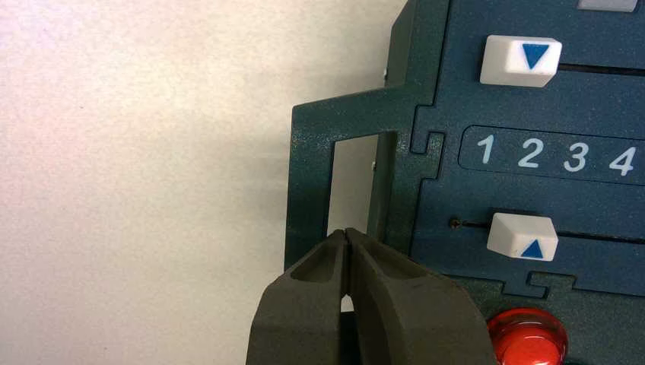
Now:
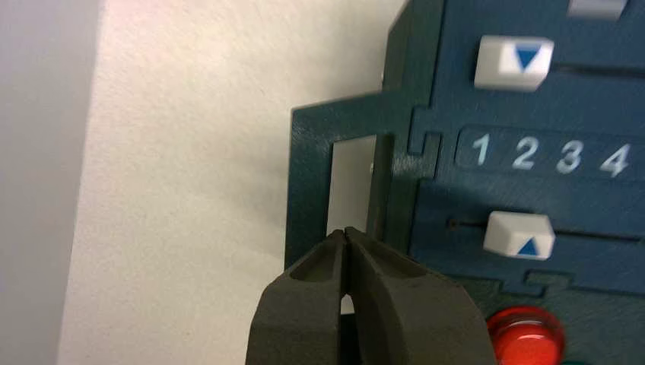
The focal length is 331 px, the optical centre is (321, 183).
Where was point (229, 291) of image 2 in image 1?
[124, 303]
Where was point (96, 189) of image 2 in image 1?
out of view
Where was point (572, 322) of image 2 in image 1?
moved
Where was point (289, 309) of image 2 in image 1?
on the gripper
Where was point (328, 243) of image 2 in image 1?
on the gripper
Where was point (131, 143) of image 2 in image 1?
out of view
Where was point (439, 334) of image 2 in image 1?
on the gripper
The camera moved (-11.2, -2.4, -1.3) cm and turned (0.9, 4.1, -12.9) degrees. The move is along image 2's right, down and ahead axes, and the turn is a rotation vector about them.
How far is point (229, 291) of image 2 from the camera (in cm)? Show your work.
Same point in image 1: (124, 303)
Lens distortion: small
Without the rotation = (124, 303) rotated by (-0.9, -4.1, 12.9) degrees = (65, 263)
Parallax in x = 65 - 229 = -164 px
Pixels from centre = 65 - 321 = -256 px
Depth = (focal length · move right - pixels from centre · move ahead) / parallax = (331 · (-11.2) - (-256) · (-1.3)) / (-164) = (-3707.2 - 332.8) / (-164) = -4040 / (-164) = 24.6 cm
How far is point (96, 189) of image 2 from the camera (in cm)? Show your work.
Same point in image 1: out of view, so can't triangulate
Depth by eye ≈ 23.5 cm
